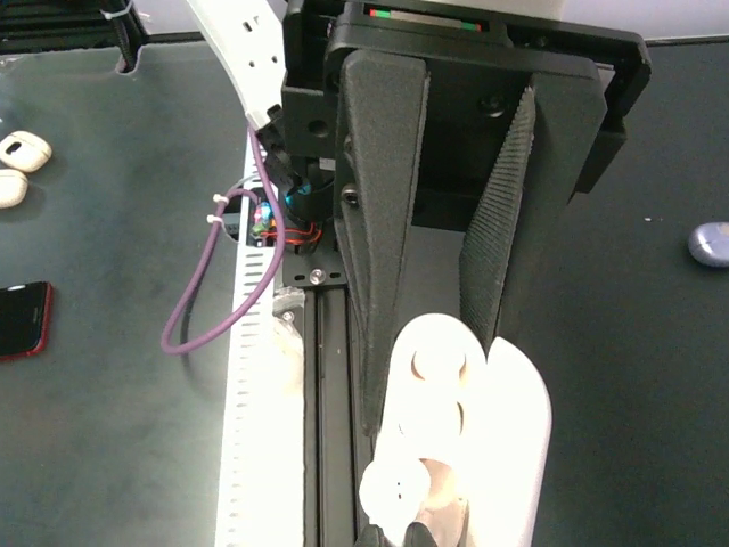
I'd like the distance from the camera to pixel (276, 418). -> ~17.0 inches
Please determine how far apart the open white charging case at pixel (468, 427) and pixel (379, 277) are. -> ~1.7 inches
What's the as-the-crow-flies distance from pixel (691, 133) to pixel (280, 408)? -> ~22.1 inches
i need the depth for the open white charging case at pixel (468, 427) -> ~4.8 inches
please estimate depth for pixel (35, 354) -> ~18.5 inches
